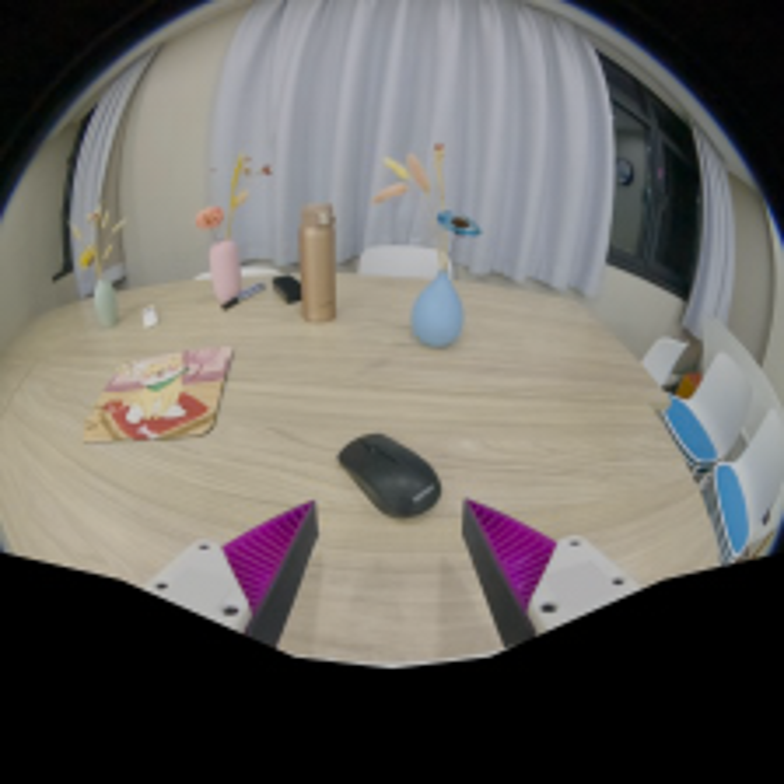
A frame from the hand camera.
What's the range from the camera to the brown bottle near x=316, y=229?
44.0 centimetres
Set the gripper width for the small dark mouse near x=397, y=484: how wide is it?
5.9 centimetres
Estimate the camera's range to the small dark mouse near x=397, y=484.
26.0 centimetres
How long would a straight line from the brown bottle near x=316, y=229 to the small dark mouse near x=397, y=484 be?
41.0 centimetres
